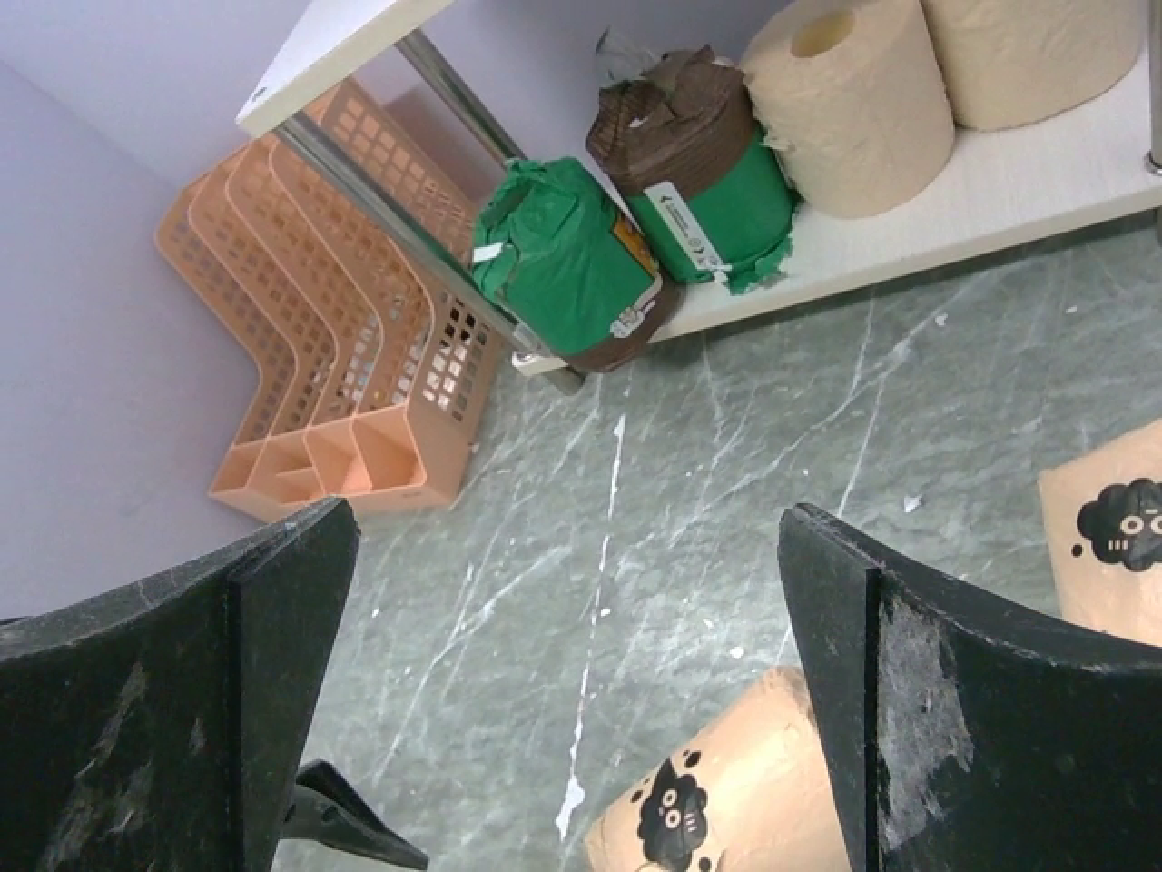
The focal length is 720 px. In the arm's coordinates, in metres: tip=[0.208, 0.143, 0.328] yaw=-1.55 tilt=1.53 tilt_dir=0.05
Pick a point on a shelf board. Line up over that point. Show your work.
Shelf board: pixel (1063, 173)
Going straight down, the gripper lands at: (954, 775)
Offset right in the picture ≈ 0.161 m
Offset up in the picture ≈ 0.301 m
Picture right, in the arm's axes = (cos(yaw), sin(yaw)) = (cos(-1.55), sin(-1.55)) = (0.021, -1.000)
Picture up, in the arm's axes = (-sin(yaw), cos(yaw)) = (1.000, 0.021)
Move = offset right × picture right + offset up × picture up = 0.161 × (0.021, -1.000) + 0.301 × (1.000, 0.021) = (0.304, -0.155) m
Goal = tip + move = (0.208, 0.143) + (0.304, -0.155) = (0.512, -0.012) m
Length of the move = √(0.304² + (-0.155)²) = 0.341 m
Lined up to begin with (within 0.02 m)? 0.341 ≥ 0.02, so no
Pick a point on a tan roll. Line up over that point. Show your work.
Tan roll: pixel (845, 86)
Going straight down, the gripper lands at: (954, 775)
Offset right in the picture ≈ 0.073 m (measured parallel to the ground, though from here the point appears left of the landing spot)
Offset up in the picture ≈ 0.340 m
Picture right, in the arm's axes = (cos(yaw), sin(yaw)) = (cos(-1.55), sin(-1.55)) = (0.021, -1.000)
Picture up, in the arm's axes = (-sin(yaw), cos(yaw)) = (1.000, 0.021)
Move = offset right × picture right + offset up × picture up = 0.073 × (0.021, -1.000) + 0.340 × (1.000, 0.021) = (0.342, -0.066) m
Goal = tip + move = (0.208, 0.143) + (0.342, -0.066) = (0.550, 0.077) m
Length of the move = √(0.342² + (-0.066)²) = 0.348 m
Lined up to begin with (within 0.02 m)? 0.348 ≥ 0.02, so no
